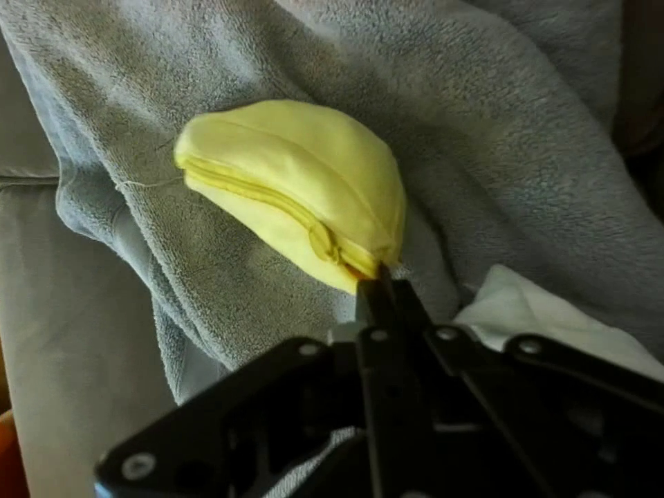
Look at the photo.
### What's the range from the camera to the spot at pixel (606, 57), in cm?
26.9 centimeters

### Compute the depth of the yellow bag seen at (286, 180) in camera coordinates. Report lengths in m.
0.184 meters

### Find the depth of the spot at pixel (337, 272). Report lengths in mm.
186 millimeters

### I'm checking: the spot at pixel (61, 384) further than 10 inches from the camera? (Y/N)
Y

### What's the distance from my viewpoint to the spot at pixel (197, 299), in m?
0.320 meters

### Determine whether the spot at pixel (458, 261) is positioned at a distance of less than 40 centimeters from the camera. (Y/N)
Y

